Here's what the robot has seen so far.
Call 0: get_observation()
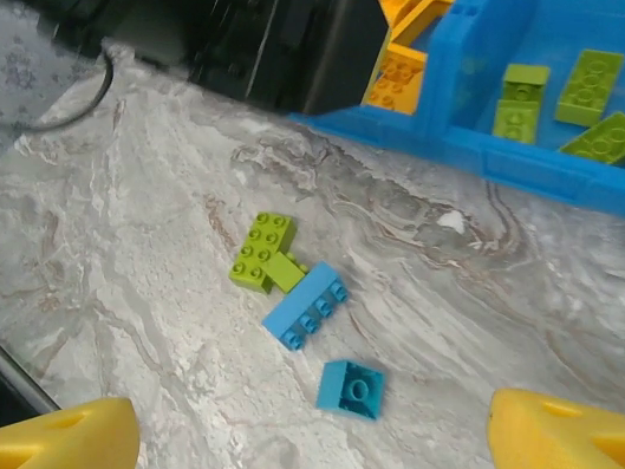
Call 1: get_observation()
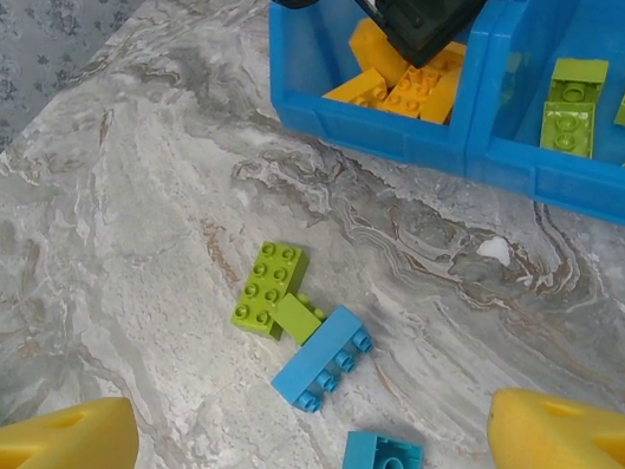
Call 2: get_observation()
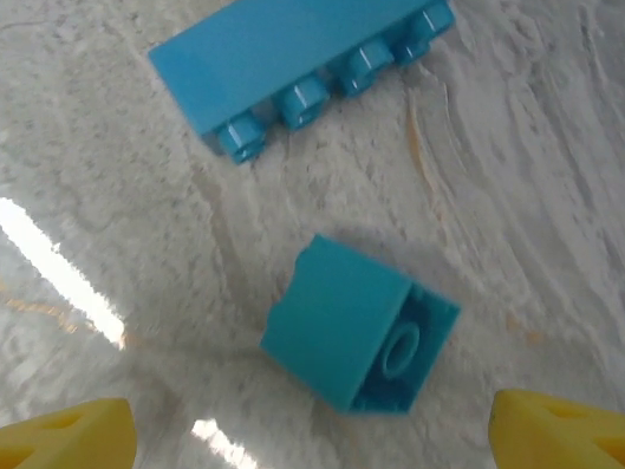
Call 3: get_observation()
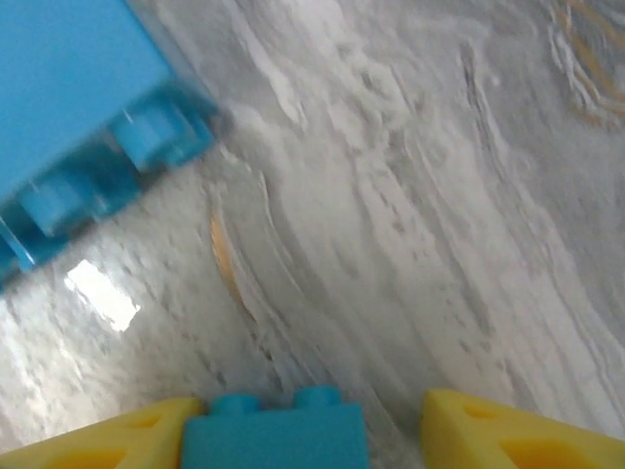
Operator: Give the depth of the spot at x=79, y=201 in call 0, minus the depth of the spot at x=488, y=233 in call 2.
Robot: 358 mm
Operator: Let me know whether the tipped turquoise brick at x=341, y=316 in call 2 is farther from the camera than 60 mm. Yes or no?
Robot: yes
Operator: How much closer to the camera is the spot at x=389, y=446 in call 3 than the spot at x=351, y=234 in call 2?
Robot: 30 mm
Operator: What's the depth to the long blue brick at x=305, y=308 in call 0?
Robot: 325 mm
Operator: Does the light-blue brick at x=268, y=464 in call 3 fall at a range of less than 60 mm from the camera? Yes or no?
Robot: no
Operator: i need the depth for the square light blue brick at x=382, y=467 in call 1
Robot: 240 mm
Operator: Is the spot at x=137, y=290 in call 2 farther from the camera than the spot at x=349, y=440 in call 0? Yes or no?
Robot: no
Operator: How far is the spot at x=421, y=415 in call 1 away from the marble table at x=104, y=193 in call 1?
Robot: 345 mm
